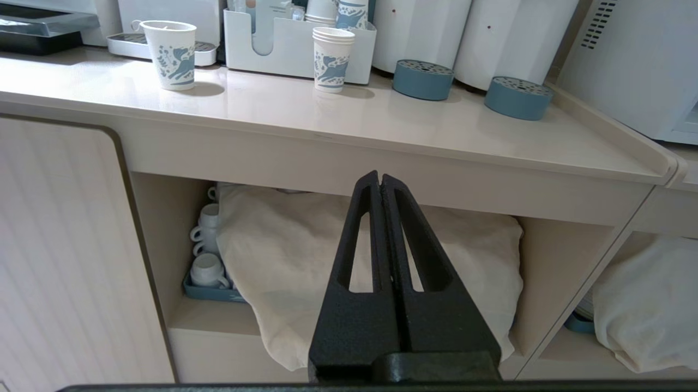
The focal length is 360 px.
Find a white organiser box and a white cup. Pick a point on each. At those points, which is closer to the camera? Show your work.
White organiser box: pixel (289, 59), depth ≈ 68.5 cm
White cup: pixel (333, 40), depth ≈ 60.4 cm
Compare the depths: 60.4 < 68.5
Closer to the camera: white cup
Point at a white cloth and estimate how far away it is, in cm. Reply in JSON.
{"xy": [280, 227], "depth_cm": 79.3}
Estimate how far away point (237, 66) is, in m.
0.685
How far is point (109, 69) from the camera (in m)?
0.600
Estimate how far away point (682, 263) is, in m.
0.790
